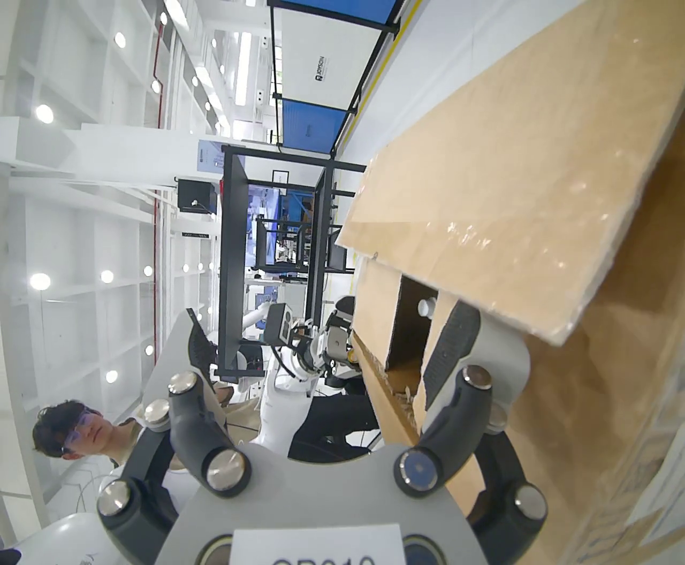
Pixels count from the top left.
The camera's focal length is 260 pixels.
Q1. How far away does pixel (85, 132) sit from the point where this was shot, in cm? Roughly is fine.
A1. About 305 centimeters.

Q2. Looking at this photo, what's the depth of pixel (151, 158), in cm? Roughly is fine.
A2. About 322 centimeters.

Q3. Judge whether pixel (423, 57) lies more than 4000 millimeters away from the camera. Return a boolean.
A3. False

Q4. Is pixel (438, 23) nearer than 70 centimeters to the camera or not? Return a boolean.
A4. False

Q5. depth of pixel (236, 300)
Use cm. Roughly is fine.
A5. About 101 centimeters.

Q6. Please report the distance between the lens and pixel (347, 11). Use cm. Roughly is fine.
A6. About 199 centimeters.

